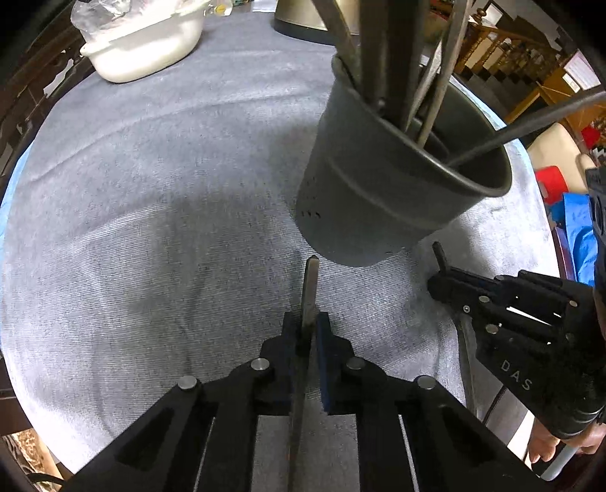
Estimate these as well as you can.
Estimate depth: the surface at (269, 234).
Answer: 5.5 in
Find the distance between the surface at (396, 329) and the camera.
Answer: 5.4 in
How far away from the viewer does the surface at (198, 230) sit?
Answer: 5.2 in
